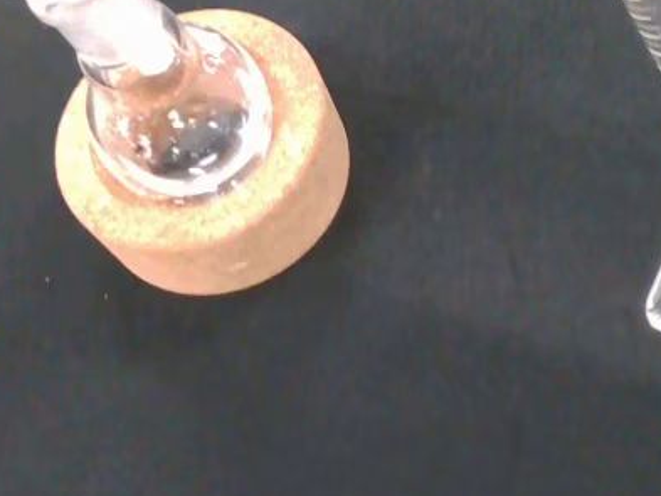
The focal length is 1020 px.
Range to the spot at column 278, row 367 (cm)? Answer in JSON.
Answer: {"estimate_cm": 28.4}
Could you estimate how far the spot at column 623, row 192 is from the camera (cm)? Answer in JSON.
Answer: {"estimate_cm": 28.0}
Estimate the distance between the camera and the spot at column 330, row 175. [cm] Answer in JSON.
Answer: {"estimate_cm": 29.0}
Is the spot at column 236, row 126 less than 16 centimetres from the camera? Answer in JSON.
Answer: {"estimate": false}
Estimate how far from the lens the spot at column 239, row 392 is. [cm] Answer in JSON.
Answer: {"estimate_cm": 28.3}
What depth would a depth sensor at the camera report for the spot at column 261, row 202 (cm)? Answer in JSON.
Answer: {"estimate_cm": 27.3}
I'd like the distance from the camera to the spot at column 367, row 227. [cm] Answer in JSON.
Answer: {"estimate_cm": 29.6}
